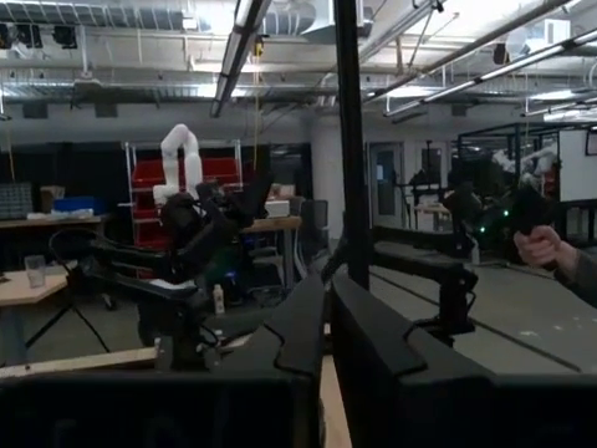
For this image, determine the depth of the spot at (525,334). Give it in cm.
321.8 cm.
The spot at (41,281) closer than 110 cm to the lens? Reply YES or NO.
NO.
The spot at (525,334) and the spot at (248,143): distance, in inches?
150.5 in.
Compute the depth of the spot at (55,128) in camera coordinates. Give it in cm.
483.3 cm.
